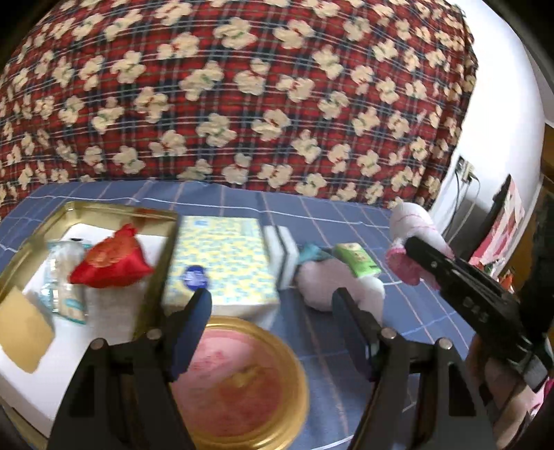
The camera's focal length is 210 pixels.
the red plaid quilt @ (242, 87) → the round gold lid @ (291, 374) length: 42.7 cm
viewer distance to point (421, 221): 16.4 cm
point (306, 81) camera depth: 33.6 cm
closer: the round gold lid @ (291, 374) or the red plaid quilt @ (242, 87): the round gold lid
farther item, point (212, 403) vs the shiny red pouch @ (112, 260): the shiny red pouch @ (112, 260)
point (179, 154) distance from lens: 38.0 cm
